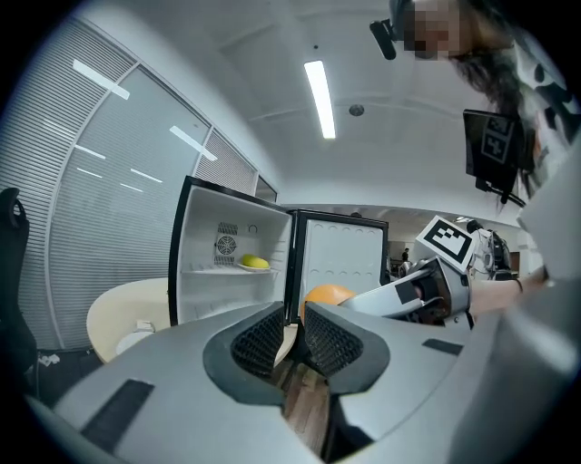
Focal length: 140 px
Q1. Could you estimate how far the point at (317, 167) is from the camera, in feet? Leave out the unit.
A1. 9.0

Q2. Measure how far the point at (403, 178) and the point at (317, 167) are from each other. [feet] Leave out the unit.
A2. 5.8

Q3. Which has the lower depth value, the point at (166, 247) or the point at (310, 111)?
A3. point at (166, 247)

